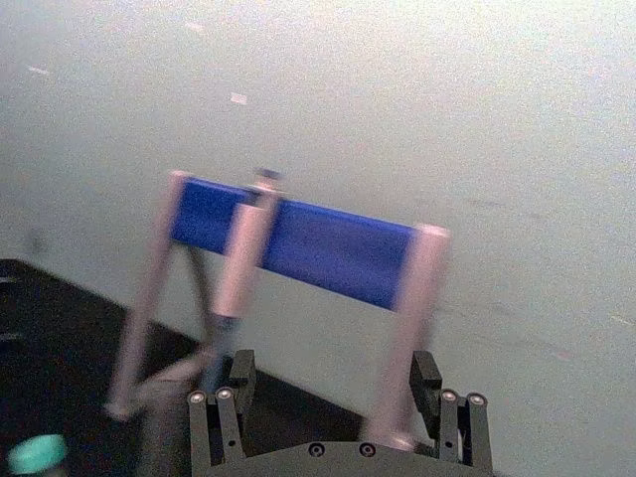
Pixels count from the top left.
### Looking at this photo, what's the depth of point (193, 216)?
It's about 40.5 centimetres away.

### Relative to point (415, 44), how far back does point (187, 95) sit?
14.4 centimetres farther.

### Identify the one closer to the camera: point (132, 154) or point (537, 170).
Point (537, 170) is nearer the lens.

### Give the 3D distance separating point (556, 147) and point (537, 170).
Straight line: 2.5 centimetres.

### Guess how far point (464, 166) is from the lens.
About 38.6 centimetres from the camera.

### Based on this photo, what's the distance between point (187, 95) and point (193, 216)?
Just about 21.7 centimetres.

### What's the length of the vector from point (132, 154) to point (464, 166)?
48.3 centimetres

### How far does the camera sit from point (556, 147)?
I'd estimate 34.8 centimetres.

